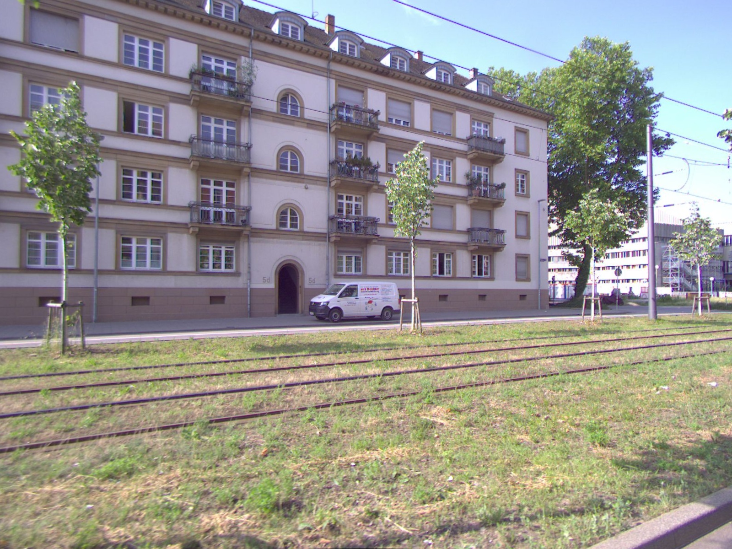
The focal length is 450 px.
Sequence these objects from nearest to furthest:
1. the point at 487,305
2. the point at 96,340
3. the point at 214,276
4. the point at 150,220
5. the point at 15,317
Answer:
1. the point at 96,340
2. the point at 15,317
3. the point at 150,220
4. the point at 214,276
5. the point at 487,305

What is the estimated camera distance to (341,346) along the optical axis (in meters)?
11.7

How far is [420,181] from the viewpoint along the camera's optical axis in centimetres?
1440

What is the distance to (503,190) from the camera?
112ft

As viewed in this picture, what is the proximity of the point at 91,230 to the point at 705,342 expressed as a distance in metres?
23.9

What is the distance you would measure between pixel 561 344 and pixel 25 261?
21.7 metres

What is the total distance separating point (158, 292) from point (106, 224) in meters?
3.76

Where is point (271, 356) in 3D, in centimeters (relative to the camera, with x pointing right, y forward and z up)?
(-213, 1008, -176)

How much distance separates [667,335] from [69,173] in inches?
706

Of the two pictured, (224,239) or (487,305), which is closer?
(224,239)

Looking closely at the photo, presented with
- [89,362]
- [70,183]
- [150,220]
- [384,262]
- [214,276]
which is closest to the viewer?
[89,362]

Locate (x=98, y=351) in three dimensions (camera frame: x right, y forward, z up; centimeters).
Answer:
(-625, 1047, -172)

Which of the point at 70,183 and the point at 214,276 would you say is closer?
the point at 70,183

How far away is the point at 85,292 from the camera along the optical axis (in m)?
20.6

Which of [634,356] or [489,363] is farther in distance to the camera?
[634,356]

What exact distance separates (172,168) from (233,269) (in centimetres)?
569

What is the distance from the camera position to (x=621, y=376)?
761 cm

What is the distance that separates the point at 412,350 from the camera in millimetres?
10953

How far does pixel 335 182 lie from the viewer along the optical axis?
87.0 feet

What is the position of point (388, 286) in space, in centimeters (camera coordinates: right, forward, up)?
(118, 2384, -61)

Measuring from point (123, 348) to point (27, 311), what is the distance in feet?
41.3

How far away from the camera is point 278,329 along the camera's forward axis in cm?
1628

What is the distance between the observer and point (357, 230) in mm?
26866
